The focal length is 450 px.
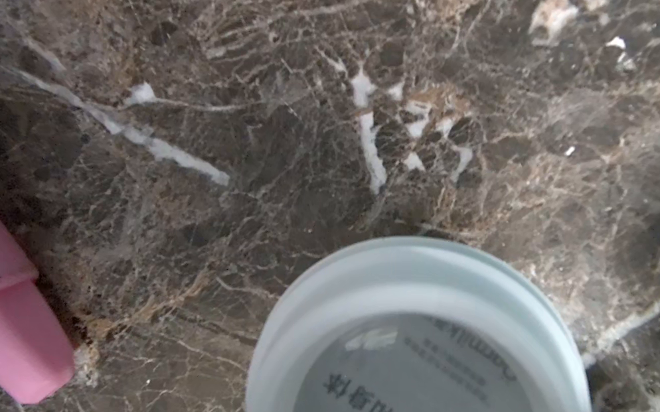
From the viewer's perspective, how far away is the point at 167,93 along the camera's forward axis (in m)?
0.174

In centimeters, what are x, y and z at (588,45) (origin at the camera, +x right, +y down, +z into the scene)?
(8.4, -5.0, 13.3)

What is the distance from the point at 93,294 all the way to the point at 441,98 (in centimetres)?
14.7

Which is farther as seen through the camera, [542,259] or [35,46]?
[35,46]

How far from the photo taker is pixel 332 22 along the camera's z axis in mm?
156

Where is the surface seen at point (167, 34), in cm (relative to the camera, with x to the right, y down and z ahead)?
(-5.4, -5.6, 17.2)

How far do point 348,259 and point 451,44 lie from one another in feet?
0.296

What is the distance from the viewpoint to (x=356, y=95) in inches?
6.13

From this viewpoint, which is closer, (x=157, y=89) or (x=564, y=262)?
(x=564, y=262)

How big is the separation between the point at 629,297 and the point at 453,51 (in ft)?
0.327

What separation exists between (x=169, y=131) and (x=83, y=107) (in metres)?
0.033

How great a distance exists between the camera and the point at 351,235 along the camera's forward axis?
0.161 meters

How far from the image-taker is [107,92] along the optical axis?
0.591 ft

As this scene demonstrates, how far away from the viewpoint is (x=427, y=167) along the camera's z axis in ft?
0.496

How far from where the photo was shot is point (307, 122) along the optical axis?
0.161 m

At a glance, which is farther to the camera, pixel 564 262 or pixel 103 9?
pixel 103 9

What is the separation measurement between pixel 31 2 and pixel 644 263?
23.1 cm

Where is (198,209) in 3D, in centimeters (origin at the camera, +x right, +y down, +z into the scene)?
(-4.5, 0.1, 17.6)

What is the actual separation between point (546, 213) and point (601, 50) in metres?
0.053

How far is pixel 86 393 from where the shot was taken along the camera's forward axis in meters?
0.196

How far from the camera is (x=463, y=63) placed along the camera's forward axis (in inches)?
5.70
